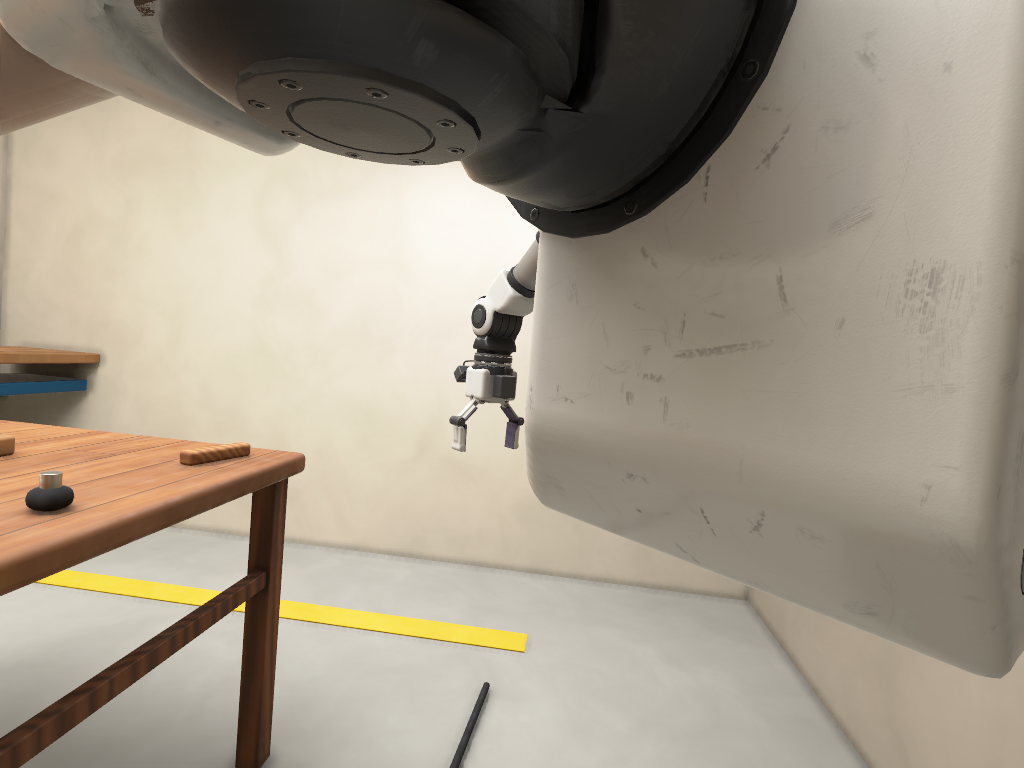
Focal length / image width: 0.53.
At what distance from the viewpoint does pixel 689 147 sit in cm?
16.1

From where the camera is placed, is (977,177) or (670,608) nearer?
(977,177)

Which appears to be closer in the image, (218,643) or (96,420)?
(218,643)

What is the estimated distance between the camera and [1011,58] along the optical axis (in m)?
0.108

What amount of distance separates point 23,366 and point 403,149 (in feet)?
12.691

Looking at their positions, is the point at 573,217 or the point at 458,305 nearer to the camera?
the point at 573,217

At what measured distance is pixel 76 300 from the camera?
296.5 cm

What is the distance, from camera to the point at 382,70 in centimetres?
11.4

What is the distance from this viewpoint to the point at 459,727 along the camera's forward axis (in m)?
1.585

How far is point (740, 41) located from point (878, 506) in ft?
0.397

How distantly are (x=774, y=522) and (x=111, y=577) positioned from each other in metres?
2.865

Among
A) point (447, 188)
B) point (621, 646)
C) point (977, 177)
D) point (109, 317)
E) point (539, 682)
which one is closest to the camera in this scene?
point (977, 177)

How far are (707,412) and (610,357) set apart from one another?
0.039m

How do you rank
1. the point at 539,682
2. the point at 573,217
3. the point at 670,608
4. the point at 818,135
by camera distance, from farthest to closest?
the point at 670,608
the point at 539,682
the point at 573,217
the point at 818,135

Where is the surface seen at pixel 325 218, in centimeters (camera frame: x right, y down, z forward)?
(-93.2, -82.7, 279.7)

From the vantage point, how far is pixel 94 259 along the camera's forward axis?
2.943m

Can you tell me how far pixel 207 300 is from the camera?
288.4 centimetres

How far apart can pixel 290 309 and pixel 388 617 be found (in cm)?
158.2

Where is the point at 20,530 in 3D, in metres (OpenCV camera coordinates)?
(-0.641, 0.191, 0.730)

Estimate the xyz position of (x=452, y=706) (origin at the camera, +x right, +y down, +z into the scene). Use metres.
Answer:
(-0.178, 0.966, 1.676)

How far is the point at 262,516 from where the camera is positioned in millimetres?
1328

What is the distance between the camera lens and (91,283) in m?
2.951

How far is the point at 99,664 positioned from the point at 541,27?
226.8cm
